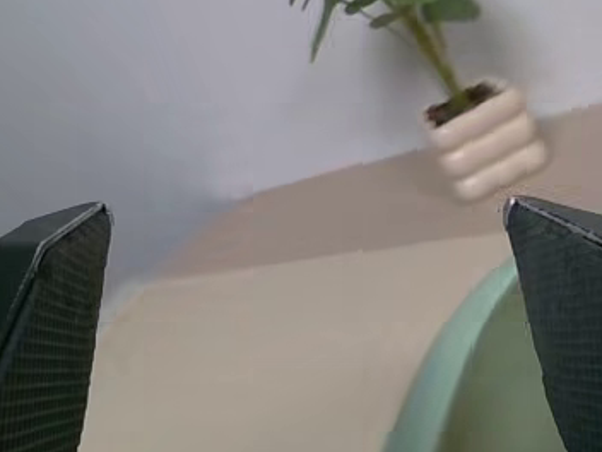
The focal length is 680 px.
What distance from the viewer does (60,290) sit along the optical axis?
3.03 inches

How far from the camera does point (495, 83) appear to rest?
710 millimetres

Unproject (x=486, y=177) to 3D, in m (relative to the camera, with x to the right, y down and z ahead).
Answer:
(0.171, -0.046, 0.639)

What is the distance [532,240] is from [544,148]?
597 mm

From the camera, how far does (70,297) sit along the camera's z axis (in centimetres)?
8.2

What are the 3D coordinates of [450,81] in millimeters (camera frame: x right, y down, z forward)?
(142, -138, 649)

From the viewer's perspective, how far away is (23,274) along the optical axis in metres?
0.07

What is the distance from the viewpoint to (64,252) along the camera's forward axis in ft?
0.26

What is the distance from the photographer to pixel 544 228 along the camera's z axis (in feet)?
0.31

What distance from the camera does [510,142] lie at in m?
0.63

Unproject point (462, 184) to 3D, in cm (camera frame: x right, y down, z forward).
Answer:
(15.0, -4.0, 64.6)

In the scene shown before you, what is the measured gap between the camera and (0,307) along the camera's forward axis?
66 millimetres

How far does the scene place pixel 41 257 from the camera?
73mm
